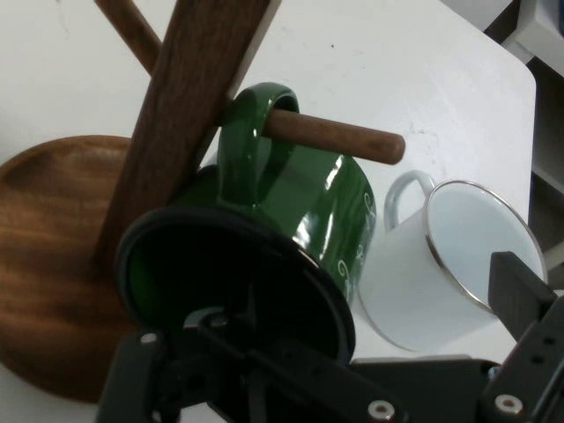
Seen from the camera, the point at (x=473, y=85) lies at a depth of 54.7cm.
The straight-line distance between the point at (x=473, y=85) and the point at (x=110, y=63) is 36.7cm.
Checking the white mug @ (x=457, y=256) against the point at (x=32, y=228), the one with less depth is the point at (x=32, y=228).
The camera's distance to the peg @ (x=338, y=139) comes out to 16.3cm.
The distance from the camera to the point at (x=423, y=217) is 29.3cm.
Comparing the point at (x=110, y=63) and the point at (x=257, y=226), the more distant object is the point at (x=110, y=63).
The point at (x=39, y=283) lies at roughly 25.3cm from the camera.
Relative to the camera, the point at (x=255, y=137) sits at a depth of 16.2cm.
